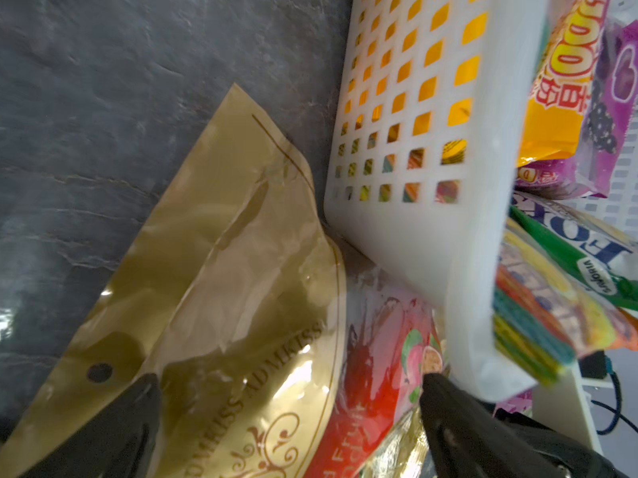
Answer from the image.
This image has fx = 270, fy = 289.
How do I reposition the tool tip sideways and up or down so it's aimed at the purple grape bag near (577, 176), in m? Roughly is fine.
right 0.21 m, up 0.03 m
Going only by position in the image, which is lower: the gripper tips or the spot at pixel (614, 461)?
the spot at pixel (614, 461)
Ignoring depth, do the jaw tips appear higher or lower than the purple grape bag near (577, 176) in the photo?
lower
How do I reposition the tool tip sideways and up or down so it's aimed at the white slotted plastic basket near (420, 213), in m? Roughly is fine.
right 0.04 m, up 0.06 m
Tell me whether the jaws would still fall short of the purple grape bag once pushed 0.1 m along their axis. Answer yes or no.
yes
